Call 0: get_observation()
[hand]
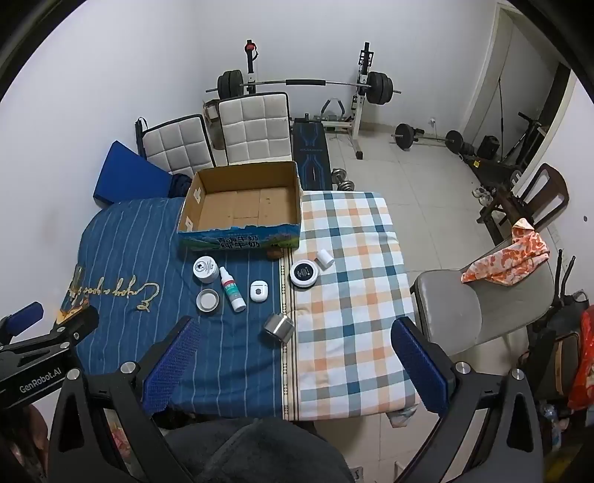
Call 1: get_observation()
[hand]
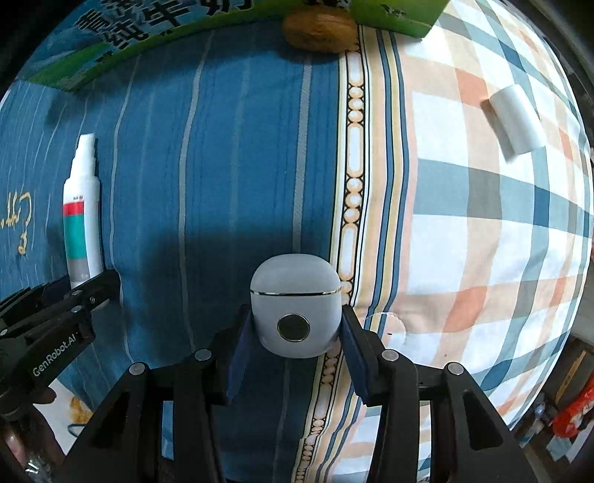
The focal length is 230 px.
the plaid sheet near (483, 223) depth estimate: 10 centimeters.
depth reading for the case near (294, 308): 10 centimeters.
